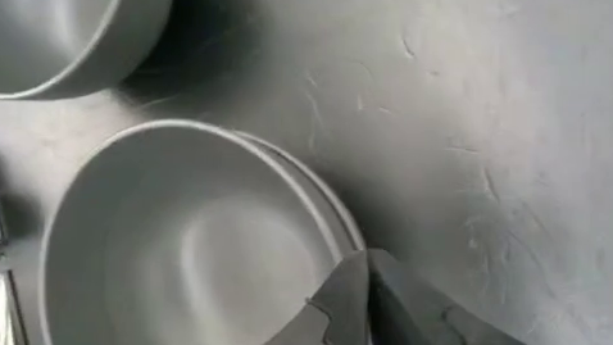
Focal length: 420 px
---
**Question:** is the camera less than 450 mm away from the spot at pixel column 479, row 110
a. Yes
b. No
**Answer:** a. Yes

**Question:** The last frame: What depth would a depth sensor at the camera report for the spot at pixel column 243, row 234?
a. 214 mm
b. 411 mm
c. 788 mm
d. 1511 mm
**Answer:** a. 214 mm

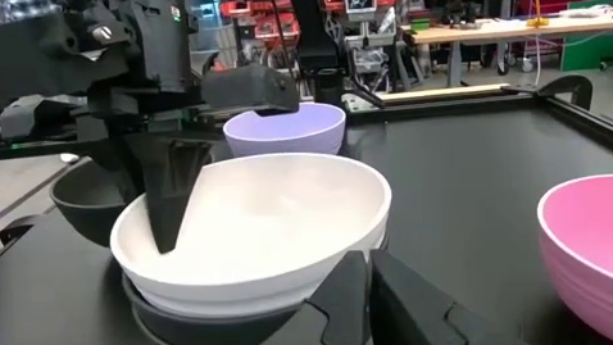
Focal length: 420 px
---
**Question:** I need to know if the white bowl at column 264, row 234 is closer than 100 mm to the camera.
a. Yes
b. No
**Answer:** b. No

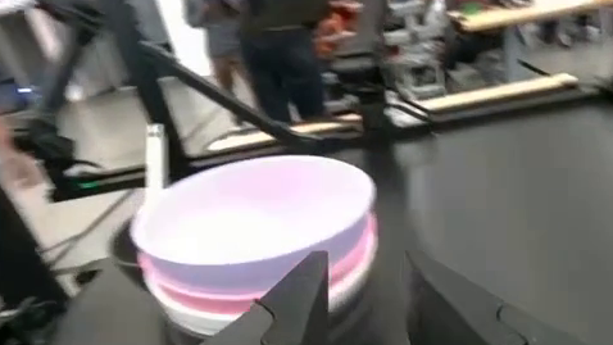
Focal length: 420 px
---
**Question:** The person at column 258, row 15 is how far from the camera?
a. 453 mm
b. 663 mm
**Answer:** a. 453 mm

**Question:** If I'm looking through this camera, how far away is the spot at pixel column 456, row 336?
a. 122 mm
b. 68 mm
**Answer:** b. 68 mm

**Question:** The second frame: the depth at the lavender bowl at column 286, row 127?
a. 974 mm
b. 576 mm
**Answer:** b. 576 mm

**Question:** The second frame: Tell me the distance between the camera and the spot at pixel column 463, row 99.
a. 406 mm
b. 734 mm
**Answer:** b. 734 mm

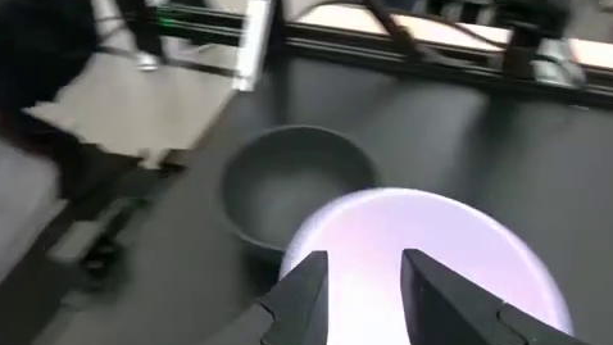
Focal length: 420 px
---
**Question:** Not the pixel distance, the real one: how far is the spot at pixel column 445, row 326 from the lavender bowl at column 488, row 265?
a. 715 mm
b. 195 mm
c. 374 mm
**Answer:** b. 195 mm

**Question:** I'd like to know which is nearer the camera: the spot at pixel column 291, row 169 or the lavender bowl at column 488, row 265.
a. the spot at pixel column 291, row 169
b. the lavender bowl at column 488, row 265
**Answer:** b. the lavender bowl at column 488, row 265

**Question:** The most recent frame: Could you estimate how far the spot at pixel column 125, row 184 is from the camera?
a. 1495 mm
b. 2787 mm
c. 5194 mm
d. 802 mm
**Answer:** d. 802 mm

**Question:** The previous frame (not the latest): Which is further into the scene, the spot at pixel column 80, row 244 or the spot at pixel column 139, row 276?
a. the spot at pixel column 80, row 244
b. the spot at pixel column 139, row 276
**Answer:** a. the spot at pixel column 80, row 244

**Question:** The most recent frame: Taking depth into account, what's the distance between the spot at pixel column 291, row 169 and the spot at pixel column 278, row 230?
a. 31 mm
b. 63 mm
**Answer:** b. 63 mm

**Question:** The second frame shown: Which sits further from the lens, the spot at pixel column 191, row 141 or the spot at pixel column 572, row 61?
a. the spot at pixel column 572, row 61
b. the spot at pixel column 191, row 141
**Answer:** a. the spot at pixel column 572, row 61

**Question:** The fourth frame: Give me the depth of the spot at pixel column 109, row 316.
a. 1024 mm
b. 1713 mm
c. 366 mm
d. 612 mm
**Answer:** c. 366 mm

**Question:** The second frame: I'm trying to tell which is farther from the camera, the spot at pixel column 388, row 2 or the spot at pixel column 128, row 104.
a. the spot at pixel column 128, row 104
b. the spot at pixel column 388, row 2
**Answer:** b. the spot at pixel column 388, row 2

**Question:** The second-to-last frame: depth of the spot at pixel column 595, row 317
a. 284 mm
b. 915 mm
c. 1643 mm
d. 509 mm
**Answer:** a. 284 mm

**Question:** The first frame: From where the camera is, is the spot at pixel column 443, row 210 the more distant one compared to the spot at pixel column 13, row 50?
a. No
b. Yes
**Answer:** a. No

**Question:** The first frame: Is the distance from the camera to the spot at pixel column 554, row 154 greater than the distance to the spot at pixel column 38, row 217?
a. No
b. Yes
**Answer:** a. No

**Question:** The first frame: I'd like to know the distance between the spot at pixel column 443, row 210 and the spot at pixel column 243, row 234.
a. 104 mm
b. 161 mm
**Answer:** a. 104 mm

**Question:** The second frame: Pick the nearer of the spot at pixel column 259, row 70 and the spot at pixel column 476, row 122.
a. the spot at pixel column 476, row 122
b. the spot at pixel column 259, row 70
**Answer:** b. the spot at pixel column 259, row 70

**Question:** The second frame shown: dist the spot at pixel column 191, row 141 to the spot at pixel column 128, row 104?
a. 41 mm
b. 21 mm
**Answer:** a. 41 mm

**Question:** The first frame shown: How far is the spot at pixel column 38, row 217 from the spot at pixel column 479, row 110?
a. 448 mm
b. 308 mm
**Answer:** b. 308 mm

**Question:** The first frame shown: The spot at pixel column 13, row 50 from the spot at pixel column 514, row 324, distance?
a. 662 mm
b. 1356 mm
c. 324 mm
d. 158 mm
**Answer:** c. 324 mm

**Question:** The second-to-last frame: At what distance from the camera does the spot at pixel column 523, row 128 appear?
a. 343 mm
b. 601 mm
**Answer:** b. 601 mm

